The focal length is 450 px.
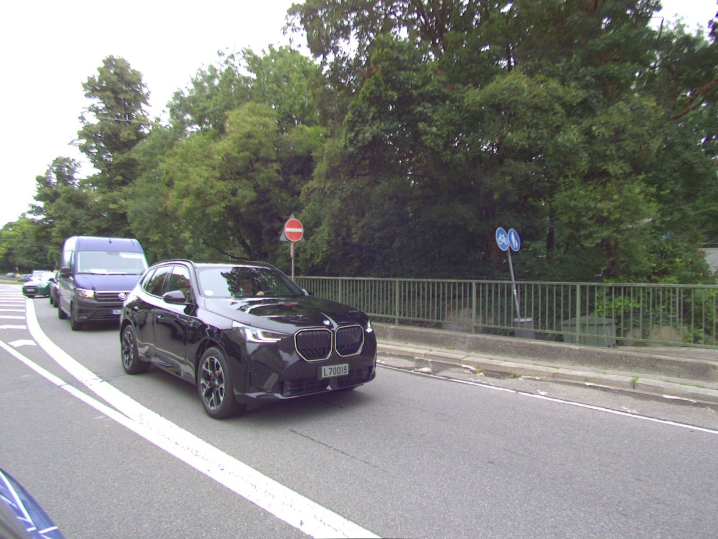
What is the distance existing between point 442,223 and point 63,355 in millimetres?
9979

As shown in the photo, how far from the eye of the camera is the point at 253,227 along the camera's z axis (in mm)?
27683

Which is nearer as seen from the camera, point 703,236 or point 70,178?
point 703,236

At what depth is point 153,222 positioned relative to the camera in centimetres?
2730

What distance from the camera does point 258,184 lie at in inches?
856

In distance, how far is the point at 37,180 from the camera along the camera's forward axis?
5765cm

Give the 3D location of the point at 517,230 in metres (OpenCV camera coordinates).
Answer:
(5.11, -1.23, 14.29)

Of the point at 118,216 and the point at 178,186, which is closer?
the point at 178,186

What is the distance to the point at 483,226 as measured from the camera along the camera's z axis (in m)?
14.0

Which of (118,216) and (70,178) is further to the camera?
(70,178)

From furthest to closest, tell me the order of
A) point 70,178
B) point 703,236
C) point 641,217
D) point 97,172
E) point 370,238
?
point 70,178 > point 97,172 > point 370,238 > point 703,236 > point 641,217

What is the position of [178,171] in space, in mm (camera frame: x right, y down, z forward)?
(-8579, -4522, 21516)

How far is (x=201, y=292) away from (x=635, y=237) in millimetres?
11256

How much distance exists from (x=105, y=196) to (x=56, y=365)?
129ft

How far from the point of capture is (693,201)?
13090 mm

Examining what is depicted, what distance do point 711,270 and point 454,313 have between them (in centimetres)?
766

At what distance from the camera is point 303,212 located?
19105 millimetres

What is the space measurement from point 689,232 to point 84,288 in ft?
56.4

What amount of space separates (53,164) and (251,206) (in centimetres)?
5009

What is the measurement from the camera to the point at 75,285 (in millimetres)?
11549

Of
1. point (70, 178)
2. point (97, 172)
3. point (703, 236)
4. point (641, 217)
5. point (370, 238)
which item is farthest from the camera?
point (70, 178)

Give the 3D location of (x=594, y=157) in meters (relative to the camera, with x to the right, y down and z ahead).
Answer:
(5.94, -2.73, 11.16)

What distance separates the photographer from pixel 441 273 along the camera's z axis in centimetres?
1618
